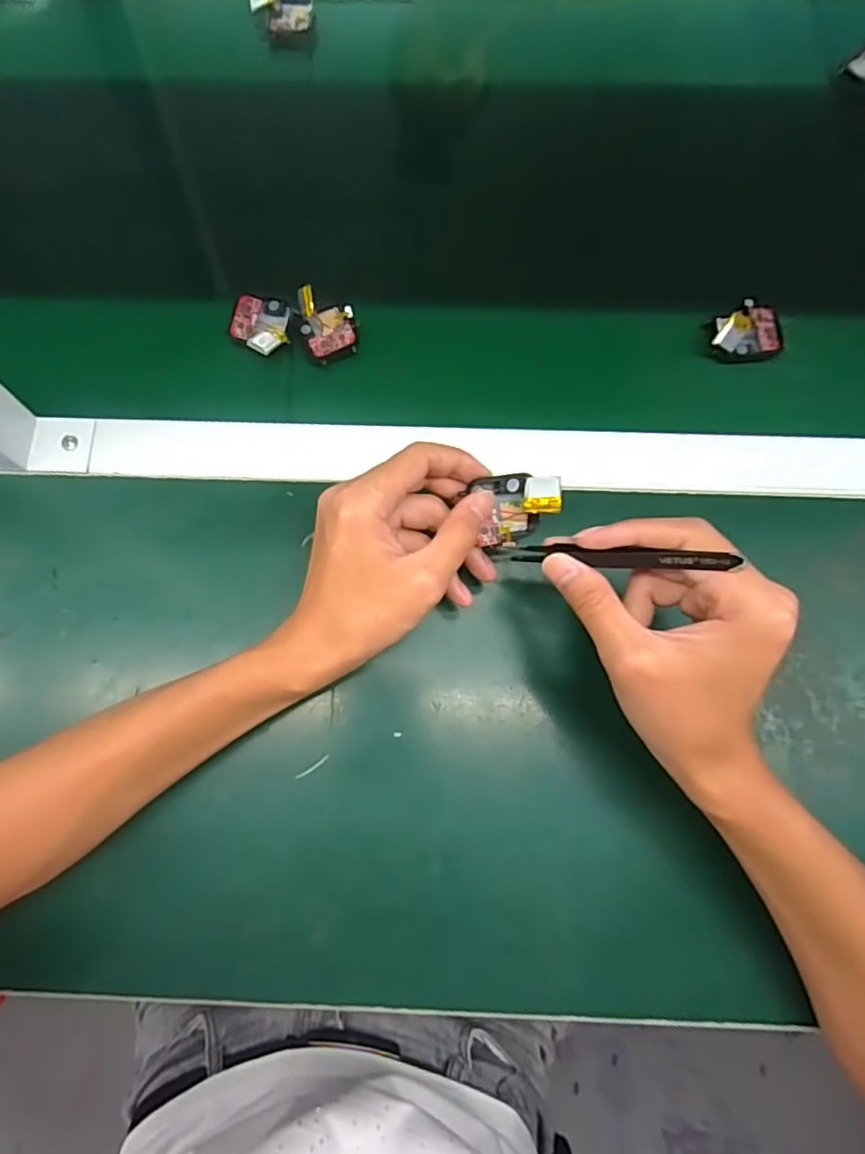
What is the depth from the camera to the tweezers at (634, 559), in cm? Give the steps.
Edge pixels: (494, 553), (743, 563)
Physical span parallel to the image plane ≈ 12.3 cm
Span in pixels = √((743 - 494)² + (563 - 553)²) = 249 px
Focal length ≈ 570 px
Depth = focal length × physical span / span in pixels = 570 × 12.3 / 249 = 28.2 cm
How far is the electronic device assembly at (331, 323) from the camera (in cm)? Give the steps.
Edge pixels: (312, 286), (312, 358)
Physical span parallel to the image plane ≈ 4.9 cm
Span in pixels = 358 - 286 = 72 px
Depth = focal length × physical span / span in pixels = 570 × 4.9 / 72 = 38.8 cm
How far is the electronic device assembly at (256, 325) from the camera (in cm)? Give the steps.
Edge pixels: (229, 325), (288, 325)
Physical span parallel to the image plane ≈ 4.1 cm
Span in pixels = 288 - 229 = 59 px
Depth = focal length × physical span / span in pixels = 570 × 4.1 / 59 = 39.6 cm
